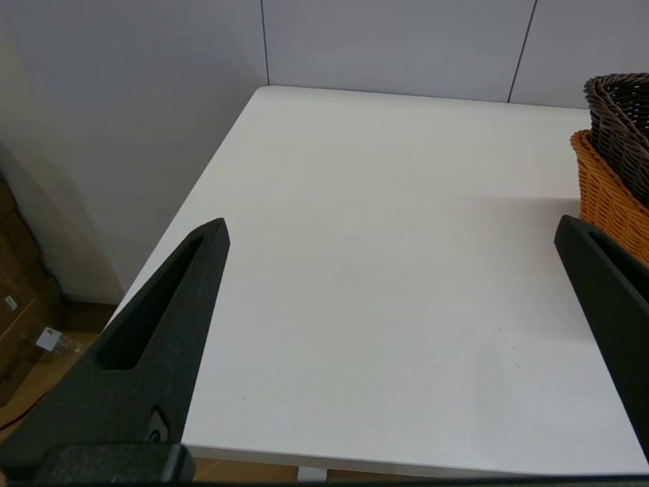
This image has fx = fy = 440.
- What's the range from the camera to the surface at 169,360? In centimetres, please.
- 8.2 centimetres
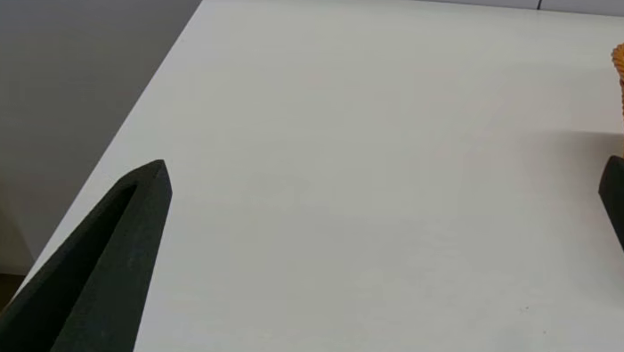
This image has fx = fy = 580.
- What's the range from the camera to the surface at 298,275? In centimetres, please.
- 37.2 centimetres
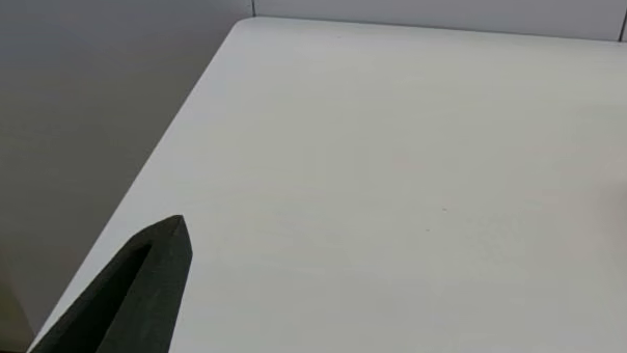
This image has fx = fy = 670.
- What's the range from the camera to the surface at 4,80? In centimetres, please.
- 84.8 centimetres
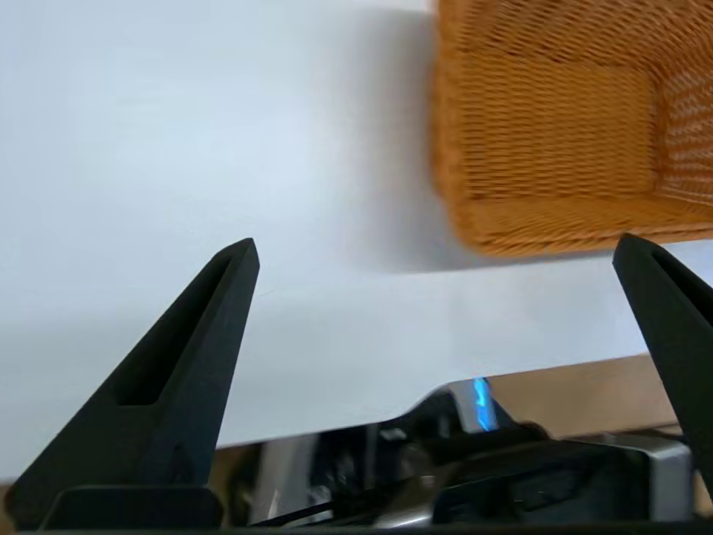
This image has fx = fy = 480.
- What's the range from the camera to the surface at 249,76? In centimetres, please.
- 34.7 centimetres
